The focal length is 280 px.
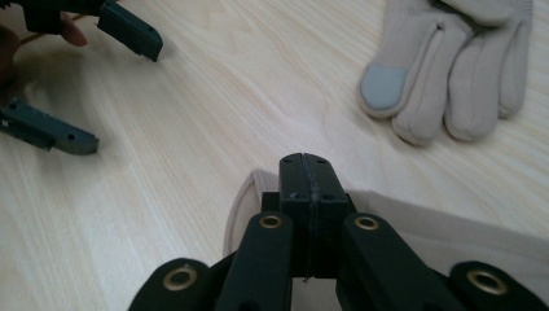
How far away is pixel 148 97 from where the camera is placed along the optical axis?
0.189 meters

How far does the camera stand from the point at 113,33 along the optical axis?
0.631ft

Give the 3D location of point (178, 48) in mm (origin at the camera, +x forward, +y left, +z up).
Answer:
(211, 72, 80)

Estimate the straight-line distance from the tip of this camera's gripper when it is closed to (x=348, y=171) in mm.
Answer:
42

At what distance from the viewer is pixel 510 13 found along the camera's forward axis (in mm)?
155

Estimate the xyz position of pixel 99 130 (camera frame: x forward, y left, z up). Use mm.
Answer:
(180, 112, 16)

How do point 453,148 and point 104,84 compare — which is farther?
point 104,84

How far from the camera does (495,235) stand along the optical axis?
0.117 metres

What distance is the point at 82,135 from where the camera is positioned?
0.147 meters

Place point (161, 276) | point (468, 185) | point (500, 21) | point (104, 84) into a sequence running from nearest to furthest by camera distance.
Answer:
point (161, 276) < point (468, 185) < point (500, 21) < point (104, 84)

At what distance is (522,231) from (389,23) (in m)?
0.144

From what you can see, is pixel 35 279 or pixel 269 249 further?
pixel 35 279

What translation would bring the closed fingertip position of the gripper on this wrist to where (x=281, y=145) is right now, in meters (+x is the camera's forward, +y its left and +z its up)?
(0.043, 0.005, 0.012)

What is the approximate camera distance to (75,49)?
0.229m

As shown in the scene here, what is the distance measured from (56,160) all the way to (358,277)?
189mm

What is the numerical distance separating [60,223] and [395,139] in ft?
0.605

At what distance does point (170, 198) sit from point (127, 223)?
0.024m

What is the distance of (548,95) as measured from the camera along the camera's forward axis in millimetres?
152

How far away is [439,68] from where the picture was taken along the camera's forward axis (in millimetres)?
153

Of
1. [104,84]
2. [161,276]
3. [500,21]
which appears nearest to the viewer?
[161,276]

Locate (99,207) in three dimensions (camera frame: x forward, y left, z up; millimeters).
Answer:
(151, 94, -28)

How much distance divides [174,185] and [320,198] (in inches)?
3.96

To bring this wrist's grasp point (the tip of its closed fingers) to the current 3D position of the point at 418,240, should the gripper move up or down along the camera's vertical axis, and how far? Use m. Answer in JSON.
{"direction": "down", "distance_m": 0.024}

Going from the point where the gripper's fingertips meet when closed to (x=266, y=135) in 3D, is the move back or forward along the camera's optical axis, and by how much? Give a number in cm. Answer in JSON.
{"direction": "forward", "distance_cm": 4.8}

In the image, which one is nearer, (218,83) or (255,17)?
(218,83)

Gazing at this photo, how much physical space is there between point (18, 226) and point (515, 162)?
10.18 inches

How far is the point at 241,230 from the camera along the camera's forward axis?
0.130m
